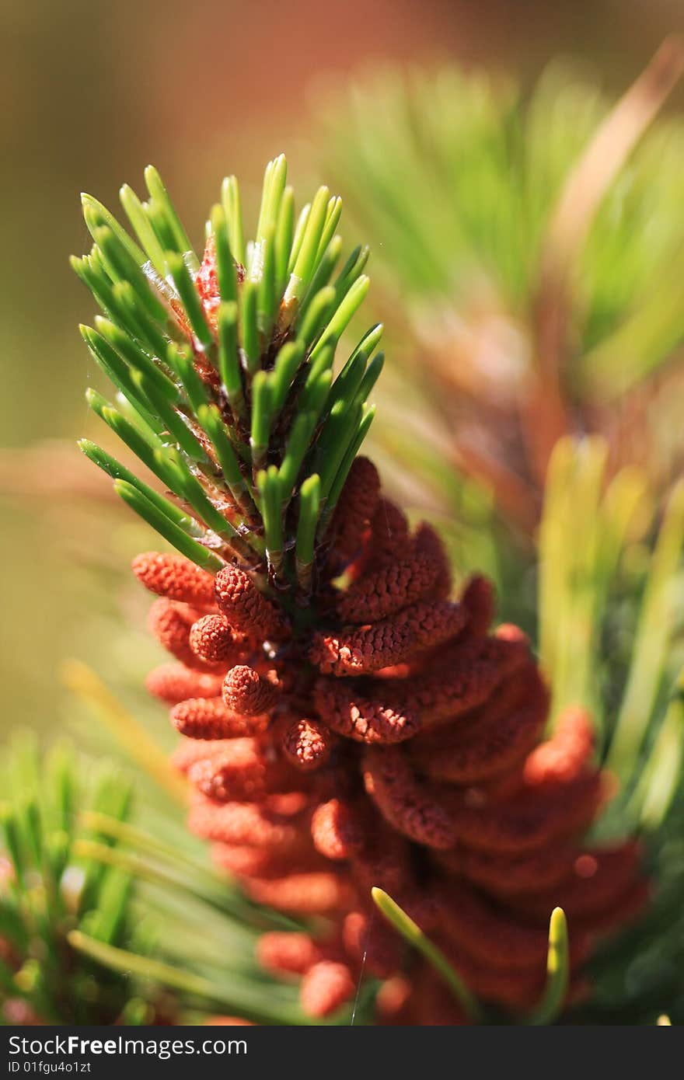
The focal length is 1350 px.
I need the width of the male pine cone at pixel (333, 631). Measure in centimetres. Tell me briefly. That'd be about 2.8 centimeters.
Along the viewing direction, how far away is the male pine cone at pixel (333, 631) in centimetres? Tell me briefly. 11.2 centimeters or so.
